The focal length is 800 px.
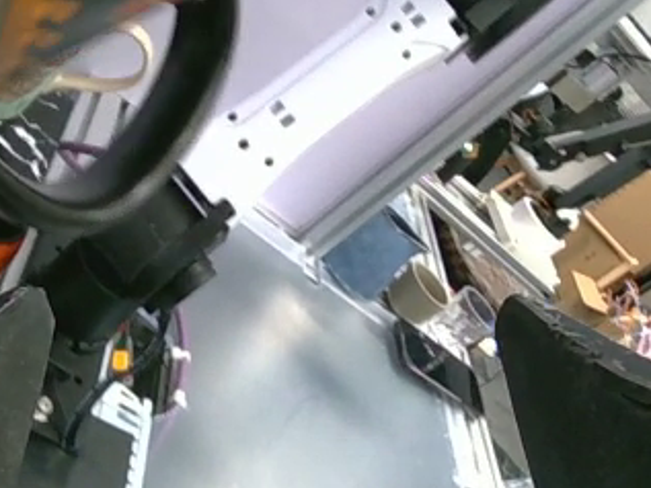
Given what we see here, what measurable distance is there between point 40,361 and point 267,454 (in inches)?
19.65

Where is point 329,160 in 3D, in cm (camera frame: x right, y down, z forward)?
(0.4, -8.8, 84.6)

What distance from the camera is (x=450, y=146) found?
2.721 feet

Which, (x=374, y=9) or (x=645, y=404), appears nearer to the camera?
(x=645, y=404)

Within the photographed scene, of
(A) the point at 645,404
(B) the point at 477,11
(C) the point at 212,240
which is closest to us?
(A) the point at 645,404

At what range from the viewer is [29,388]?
0.443ft

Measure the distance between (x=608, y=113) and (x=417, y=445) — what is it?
0.865m

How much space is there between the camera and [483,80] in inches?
31.76

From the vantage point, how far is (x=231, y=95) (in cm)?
79.6

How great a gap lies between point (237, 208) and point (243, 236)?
32.9 centimetres

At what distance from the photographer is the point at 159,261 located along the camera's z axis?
455mm

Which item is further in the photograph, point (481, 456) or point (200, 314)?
point (481, 456)

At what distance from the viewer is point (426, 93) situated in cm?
81.1

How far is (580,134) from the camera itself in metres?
1.447

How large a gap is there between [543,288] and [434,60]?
67.7 cm

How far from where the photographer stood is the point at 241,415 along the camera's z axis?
0.622 metres

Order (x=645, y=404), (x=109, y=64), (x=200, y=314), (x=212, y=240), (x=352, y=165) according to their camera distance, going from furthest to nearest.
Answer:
1. (x=352, y=165)
2. (x=109, y=64)
3. (x=200, y=314)
4. (x=212, y=240)
5. (x=645, y=404)

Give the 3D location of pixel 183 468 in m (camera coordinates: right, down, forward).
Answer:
(-0.096, 0.151, 0.540)

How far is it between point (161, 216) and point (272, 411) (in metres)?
0.256

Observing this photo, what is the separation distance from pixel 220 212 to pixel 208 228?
12 millimetres

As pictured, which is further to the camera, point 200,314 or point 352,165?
point 352,165

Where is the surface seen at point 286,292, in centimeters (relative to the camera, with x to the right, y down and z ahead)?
(-3.9, 4.7, 79.6)

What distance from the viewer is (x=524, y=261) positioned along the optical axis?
1.125 m
